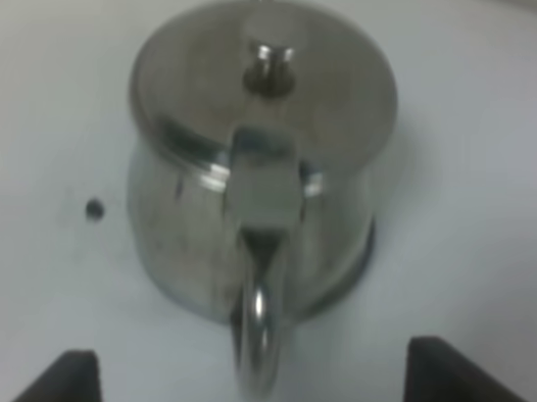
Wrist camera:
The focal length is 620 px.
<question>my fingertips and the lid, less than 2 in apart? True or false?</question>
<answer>False.</answer>
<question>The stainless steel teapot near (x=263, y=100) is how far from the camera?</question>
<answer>Approximately 6.3 in.</answer>
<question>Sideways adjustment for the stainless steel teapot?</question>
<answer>0.3 in right.</answer>
